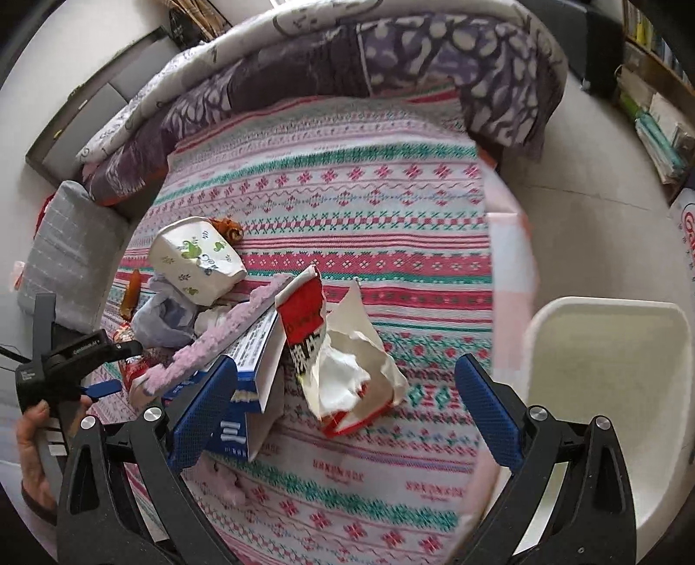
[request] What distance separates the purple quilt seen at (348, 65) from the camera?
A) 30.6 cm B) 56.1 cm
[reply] A
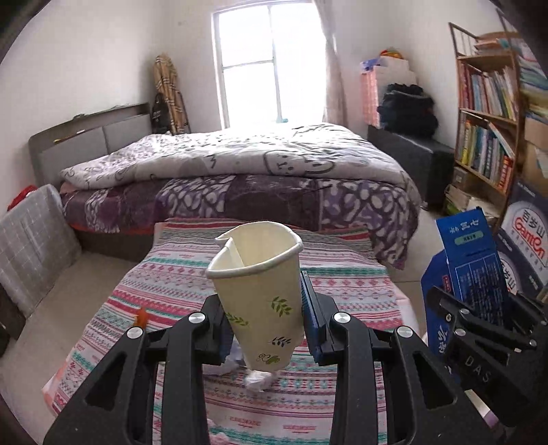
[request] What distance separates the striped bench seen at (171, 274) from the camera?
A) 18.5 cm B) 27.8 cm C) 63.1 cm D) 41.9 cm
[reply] D
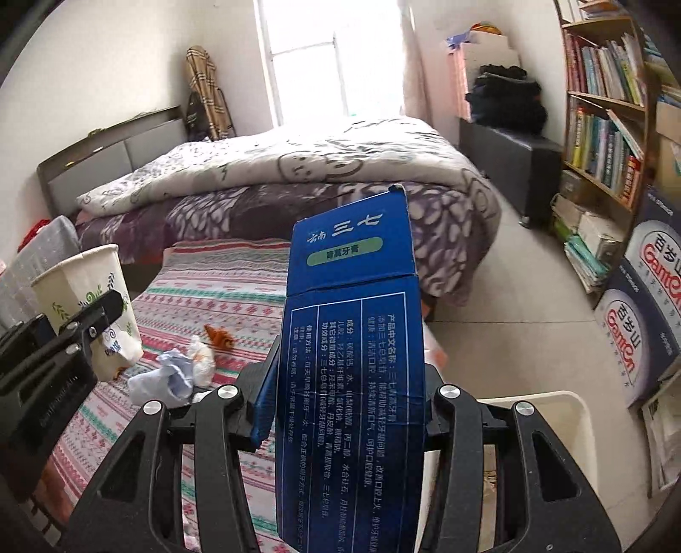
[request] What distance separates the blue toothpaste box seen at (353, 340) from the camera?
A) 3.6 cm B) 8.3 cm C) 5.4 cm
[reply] B
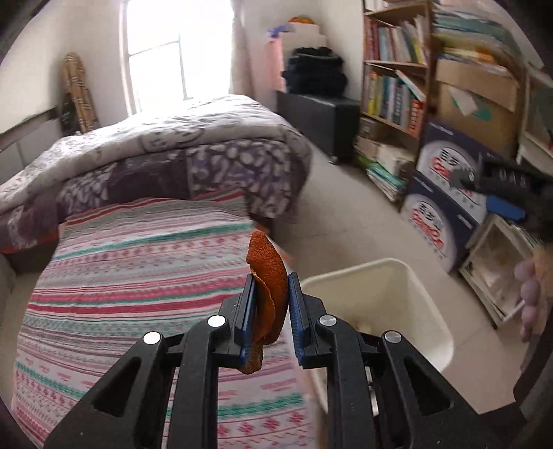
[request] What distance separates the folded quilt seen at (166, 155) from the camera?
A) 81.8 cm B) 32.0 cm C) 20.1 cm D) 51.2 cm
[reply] D
